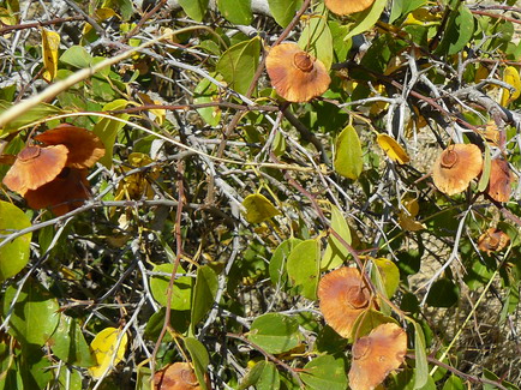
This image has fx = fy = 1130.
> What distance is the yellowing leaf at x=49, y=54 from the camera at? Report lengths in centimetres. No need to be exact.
I'd say 47 centimetres.
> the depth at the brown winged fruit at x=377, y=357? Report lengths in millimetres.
About 413 millimetres.
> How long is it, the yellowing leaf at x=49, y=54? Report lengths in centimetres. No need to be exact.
About 2 centimetres.
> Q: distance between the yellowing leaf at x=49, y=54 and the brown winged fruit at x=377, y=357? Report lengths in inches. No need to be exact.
Roughly 7 inches in a straight line.
